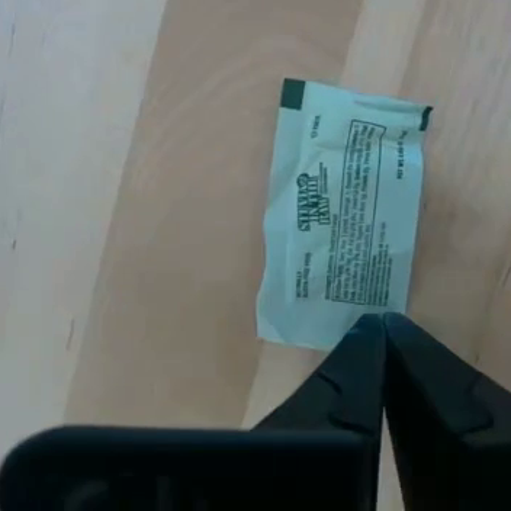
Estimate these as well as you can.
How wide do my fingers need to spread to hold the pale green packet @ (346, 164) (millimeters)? 29
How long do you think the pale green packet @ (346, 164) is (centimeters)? 5.0
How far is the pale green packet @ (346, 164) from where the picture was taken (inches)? 3.5
